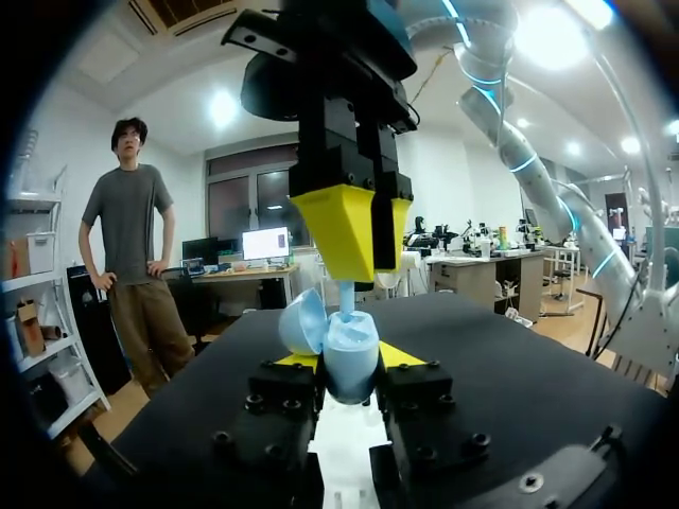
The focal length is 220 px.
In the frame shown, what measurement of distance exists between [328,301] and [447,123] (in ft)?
9.405

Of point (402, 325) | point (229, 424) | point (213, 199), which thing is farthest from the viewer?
point (213, 199)

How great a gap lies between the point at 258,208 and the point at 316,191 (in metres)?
3.117

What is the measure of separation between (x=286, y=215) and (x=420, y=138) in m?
2.111

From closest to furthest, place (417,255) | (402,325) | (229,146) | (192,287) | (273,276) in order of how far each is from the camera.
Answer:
(402,325), (417,255), (192,287), (273,276), (229,146)

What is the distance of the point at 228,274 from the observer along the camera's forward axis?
6.337 ft

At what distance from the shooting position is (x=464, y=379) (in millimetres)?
246

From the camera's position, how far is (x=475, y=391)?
0.697ft

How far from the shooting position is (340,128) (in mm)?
74

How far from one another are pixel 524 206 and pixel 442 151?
1724mm

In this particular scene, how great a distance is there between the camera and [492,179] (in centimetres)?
274.8

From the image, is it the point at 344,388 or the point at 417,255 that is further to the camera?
the point at 417,255

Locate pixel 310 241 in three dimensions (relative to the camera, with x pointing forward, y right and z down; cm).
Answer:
(287.3, -51.0, -23.7)

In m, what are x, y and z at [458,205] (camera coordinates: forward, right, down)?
(2.701, 1.475, -0.733)

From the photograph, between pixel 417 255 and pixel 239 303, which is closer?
pixel 417 255

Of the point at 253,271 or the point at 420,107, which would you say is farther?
the point at 420,107

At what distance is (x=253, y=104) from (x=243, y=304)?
2914 millimetres

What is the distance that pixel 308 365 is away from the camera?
8.8cm

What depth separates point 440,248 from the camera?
1.821 m

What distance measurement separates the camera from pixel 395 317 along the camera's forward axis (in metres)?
0.534

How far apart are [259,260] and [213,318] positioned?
2.658ft

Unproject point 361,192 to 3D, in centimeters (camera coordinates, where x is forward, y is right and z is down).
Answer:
(7.5, 0.4, -2.3)

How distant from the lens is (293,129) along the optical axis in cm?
254.7
